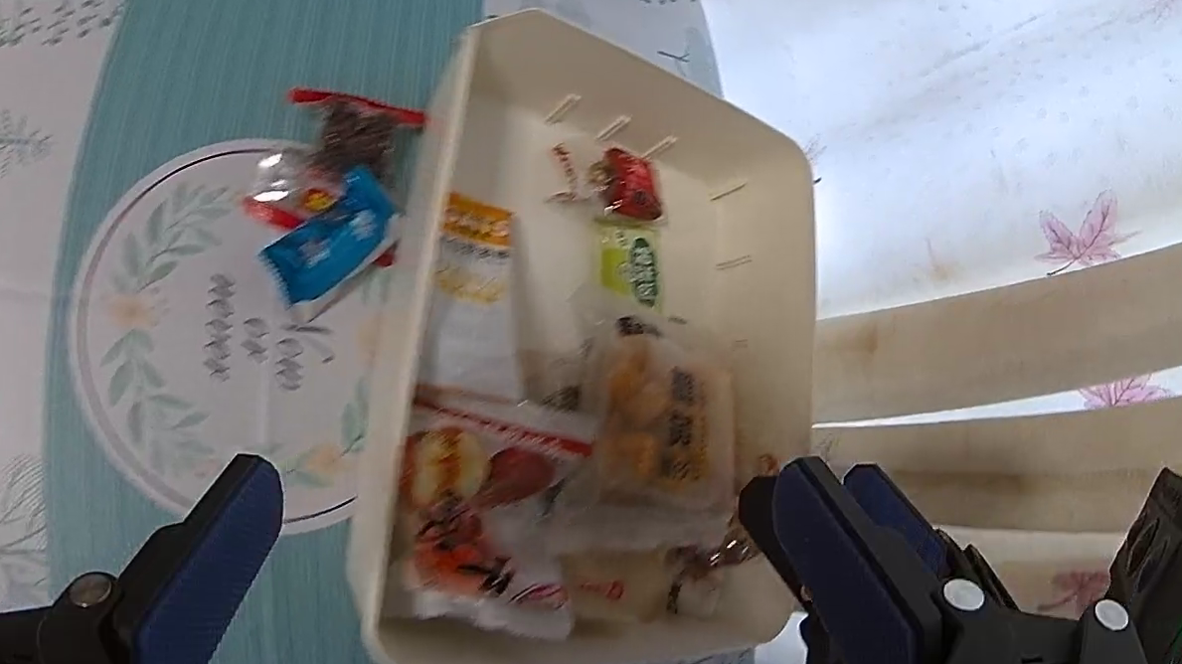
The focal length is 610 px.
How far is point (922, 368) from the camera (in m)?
0.302
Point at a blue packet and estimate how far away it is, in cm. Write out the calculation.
Position in the image: (312, 261)
Edges: (308, 220), (358, 274)
Size in the image = √((358 − 308)² + (274 − 220)²) = 74 px
True size ≈ 3.7 cm
Distance from the camera = focal length × true size ÷ size in the image = 610 × 3.7 ÷ 74 = 30.5 cm
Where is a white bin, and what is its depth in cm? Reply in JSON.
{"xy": [737, 186], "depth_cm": 42.5}
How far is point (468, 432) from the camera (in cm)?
25.3
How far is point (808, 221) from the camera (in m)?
0.369
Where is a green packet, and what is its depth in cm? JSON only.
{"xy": [626, 249], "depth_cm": 38.0}
